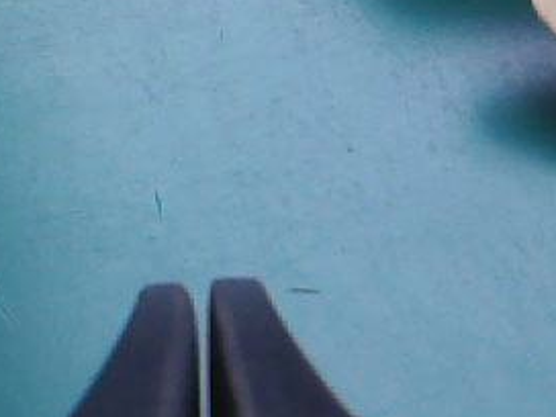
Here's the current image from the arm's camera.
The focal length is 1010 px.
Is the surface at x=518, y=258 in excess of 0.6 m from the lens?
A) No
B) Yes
A)
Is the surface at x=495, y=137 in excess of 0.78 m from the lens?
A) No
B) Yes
A)
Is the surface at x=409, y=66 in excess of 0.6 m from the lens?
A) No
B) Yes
A)
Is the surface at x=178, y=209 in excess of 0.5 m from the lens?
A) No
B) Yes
A)
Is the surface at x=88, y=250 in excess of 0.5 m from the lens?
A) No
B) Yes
A)
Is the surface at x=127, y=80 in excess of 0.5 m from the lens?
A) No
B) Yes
A)
